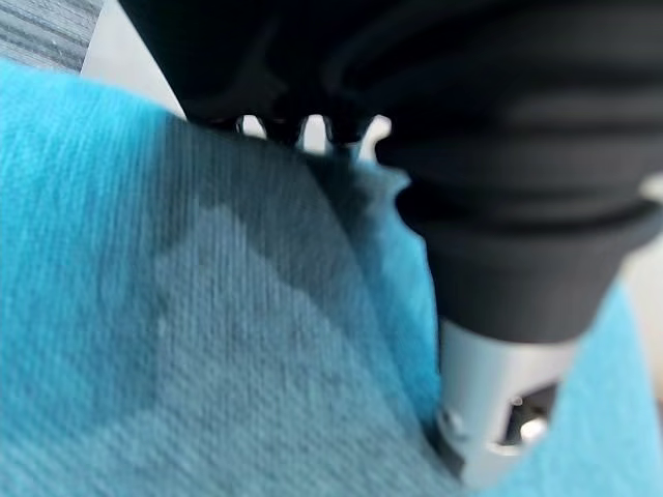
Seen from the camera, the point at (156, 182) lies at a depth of 10.0 cm.
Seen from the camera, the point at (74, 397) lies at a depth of 7.0 cm.
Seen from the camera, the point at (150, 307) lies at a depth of 8.4 cm.
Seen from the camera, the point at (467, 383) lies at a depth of 6.8 cm.
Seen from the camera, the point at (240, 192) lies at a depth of 10.6 cm.
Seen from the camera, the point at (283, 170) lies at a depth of 11.4 cm.
